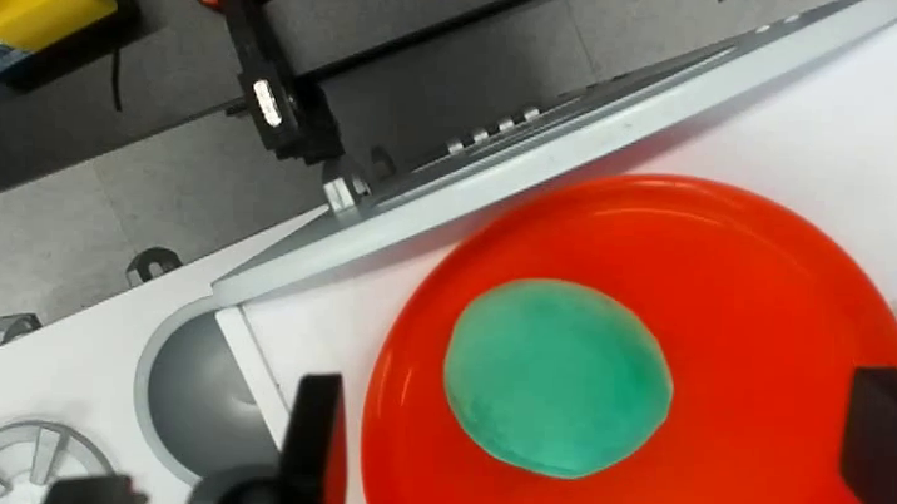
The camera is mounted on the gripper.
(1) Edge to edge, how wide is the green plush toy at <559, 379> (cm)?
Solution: 6.7 cm.
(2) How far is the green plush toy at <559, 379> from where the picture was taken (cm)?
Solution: 26.0 cm.
